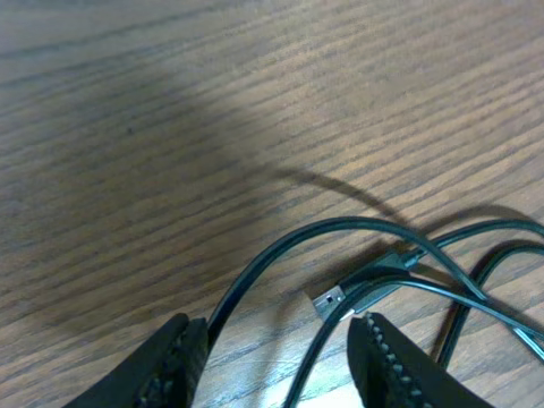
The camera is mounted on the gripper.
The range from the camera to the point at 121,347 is 137 mm.
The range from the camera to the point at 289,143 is 158 mm.
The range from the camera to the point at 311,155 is 158 mm.
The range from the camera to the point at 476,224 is 162 mm.
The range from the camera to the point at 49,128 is 146 mm.
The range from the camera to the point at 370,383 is 87 mm.
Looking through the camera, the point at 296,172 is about 156 mm away.
